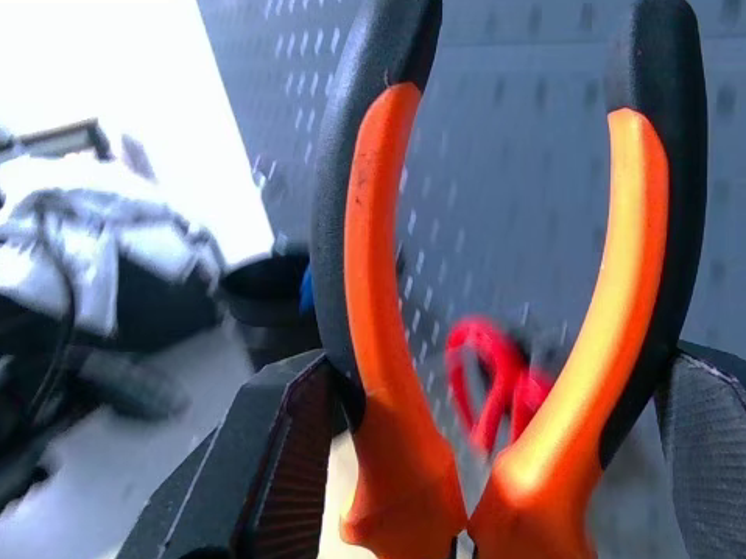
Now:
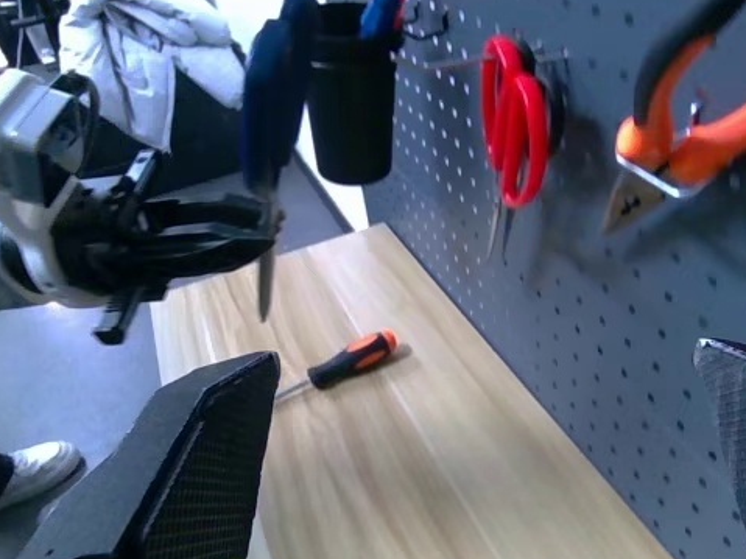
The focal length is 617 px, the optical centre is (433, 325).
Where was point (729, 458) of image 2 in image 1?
on the gripper
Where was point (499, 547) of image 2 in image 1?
out of view
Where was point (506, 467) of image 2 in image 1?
out of view
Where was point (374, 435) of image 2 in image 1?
out of view
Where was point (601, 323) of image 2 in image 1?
out of view
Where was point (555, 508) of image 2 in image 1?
out of view
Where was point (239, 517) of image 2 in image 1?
on the gripper
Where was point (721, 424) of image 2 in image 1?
on the gripper
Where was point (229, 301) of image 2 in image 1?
out of view
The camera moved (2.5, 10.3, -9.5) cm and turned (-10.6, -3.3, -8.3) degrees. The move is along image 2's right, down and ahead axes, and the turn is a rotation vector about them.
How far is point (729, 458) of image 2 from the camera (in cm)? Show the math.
Same point in image 1: it moves with the camera, so can't triangulate
Depth ~ 9.6 cm
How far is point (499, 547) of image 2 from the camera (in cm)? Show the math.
Same point in image 1: out of view, so can't triangulate
Depth ~ 41.0 cm
